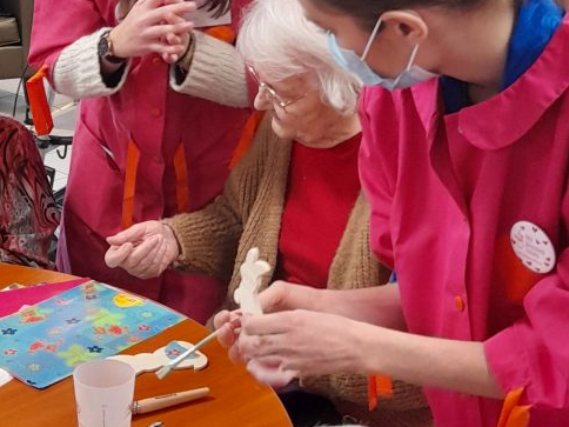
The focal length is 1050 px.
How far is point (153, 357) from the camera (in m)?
1.825
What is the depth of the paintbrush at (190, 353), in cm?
173.9
